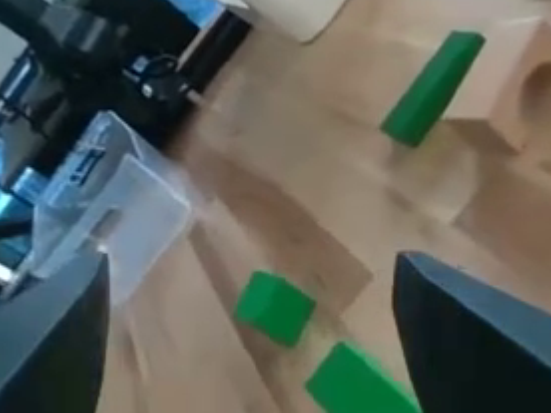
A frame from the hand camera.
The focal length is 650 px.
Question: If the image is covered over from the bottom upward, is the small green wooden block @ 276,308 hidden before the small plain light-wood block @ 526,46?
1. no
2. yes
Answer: 2

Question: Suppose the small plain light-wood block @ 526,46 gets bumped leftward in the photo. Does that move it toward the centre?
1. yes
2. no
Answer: 1

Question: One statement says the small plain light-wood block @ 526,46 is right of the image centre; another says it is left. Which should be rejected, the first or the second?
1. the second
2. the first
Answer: 1

